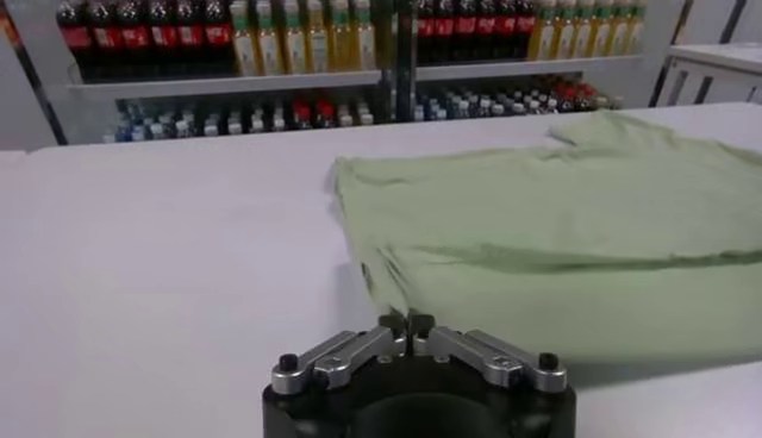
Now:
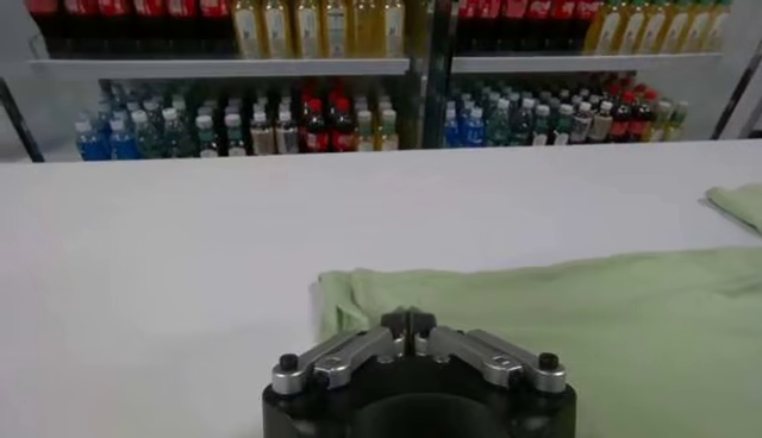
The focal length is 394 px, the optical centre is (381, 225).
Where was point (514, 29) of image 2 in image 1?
[467, 42]
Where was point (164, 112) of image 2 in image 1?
[177, 124]
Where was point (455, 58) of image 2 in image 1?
[418, 68]
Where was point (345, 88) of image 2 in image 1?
[330, 99]
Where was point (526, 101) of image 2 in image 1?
[483, 102]
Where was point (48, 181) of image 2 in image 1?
[138, 151]
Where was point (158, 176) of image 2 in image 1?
[207, 146]
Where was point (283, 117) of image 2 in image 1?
[278, 124]
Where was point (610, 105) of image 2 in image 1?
[555, 102]
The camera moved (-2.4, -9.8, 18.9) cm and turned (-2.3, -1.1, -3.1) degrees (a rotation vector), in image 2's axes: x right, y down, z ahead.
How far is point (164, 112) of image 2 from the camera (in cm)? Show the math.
In image 1: (177, 124)
Lens distortion: small
Without the rotation = (177, 124) rotated by (2.3, 1.1, 3.1) degrees = (190, 97)
Parallax in x = 190 − 164 = 26 px
Pixels from centre = 190 − 381 = -191 px
Depth = (focal length × move right − pixels from centre × move ahead) ÷ parallax = (394 × (-2.4) − (-191) × 18.9) ÷ 26 = (-945.6 − (-3609.9)) ÷ 26 = 2664.3 ÷ 26 = 102.5 cm
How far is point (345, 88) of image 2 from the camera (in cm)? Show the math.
In image 1: (330, 99)
Lens distortion: small
Without the rotation = (330, 99) rotated by (2.3, 1.1, 3.1) degrees = (344, 79)
Parallax in y = 79 − 88 = -9 px, too small to triangulate
Depth by eye ≈ 121.3 cm
